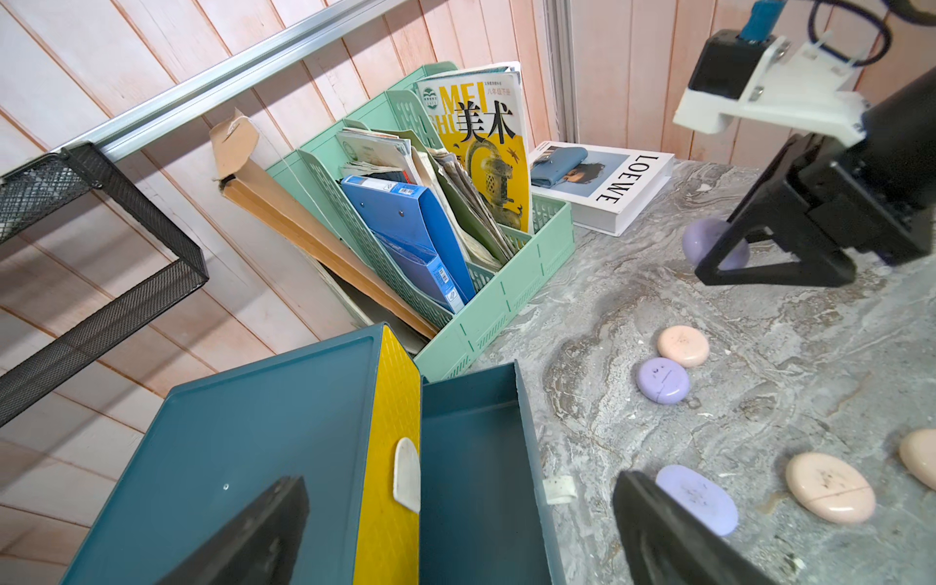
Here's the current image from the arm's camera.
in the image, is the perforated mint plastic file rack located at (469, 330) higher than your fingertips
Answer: Yes.
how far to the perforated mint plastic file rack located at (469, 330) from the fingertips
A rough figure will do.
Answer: 34 cm.
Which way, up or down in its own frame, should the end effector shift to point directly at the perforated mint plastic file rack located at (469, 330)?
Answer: Down.
